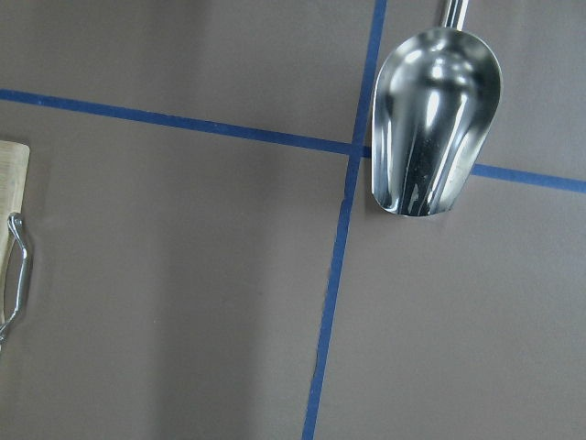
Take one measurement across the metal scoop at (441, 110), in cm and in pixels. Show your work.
Actual size ≈ 9.5 cm
Endpoints: (375, 86), (488, 128)
Apparent size = √((488 − 375)² + (128 − 86)²) = 121 px
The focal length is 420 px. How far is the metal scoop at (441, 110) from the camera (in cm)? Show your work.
Distance = focal length × actual size / apparent size = 420 × 9.5 / 121 = 33.0 cm
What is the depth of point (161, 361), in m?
0.379
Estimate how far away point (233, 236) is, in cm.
37.6
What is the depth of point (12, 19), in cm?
38.3
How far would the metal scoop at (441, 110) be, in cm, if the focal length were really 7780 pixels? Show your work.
Distance = focal length × actual size / apparent size = 7780 × 9.5 / 121 = 610.8 cm
